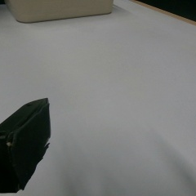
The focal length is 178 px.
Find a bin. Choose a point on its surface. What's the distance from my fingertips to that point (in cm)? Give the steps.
Where the fingertips would meet: at (120, 108), depth ≈ 11.2 cm
Bin: at (59, 10), depth ≈ 39.8 cm
Ahead = object depth − fingertip depth = 39.8 − 11.2 = 28.6 cm
Right of the fingertips ≈ -11.4 cm
Down from the fingertips ≈ -20.4 cm
Total distance = √(ahead² + right² + down²) = √(28.6² + (-11.4)² + (-20.4)²) = 36.9 cm
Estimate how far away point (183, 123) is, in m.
0.194
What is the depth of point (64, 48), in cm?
31.2
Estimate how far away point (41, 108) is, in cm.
8.3
